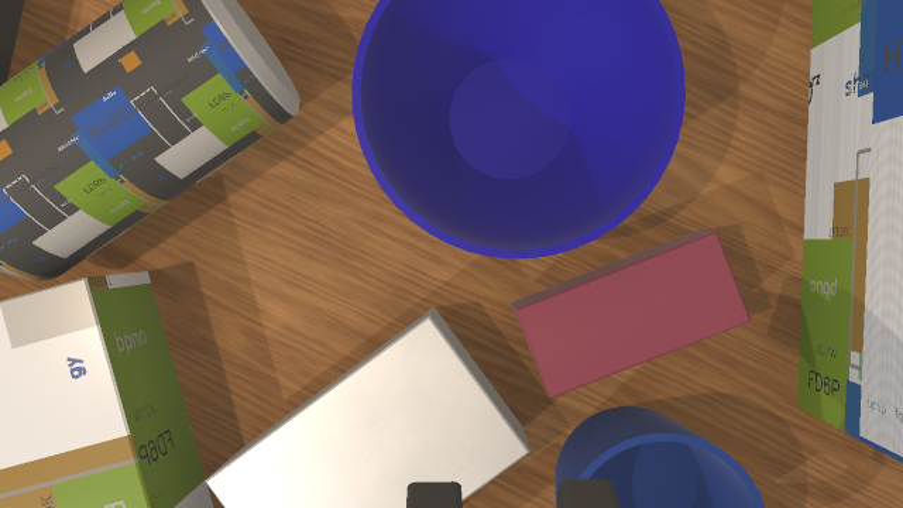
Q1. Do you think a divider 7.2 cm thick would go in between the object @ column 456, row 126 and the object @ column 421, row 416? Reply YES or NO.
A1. NO

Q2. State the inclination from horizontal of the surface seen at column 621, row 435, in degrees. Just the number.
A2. 88

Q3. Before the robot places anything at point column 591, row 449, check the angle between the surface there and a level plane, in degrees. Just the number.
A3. 87

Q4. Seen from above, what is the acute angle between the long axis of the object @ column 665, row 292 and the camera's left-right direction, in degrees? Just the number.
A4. 22

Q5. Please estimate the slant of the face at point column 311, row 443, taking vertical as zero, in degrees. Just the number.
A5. 90

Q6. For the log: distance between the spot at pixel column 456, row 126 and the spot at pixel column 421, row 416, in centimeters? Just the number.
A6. 11.6

